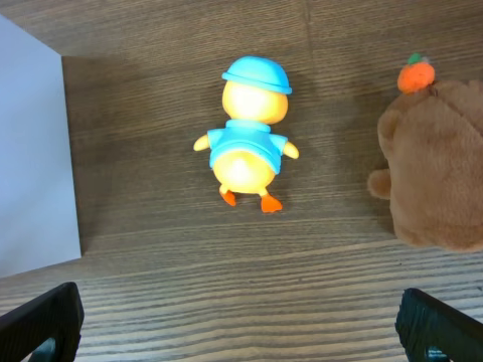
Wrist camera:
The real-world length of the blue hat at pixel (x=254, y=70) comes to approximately 4.2 centimeters.
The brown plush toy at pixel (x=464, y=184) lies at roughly 17.8 centimeters from the camera.
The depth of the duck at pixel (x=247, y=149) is 22.8 centimeters.
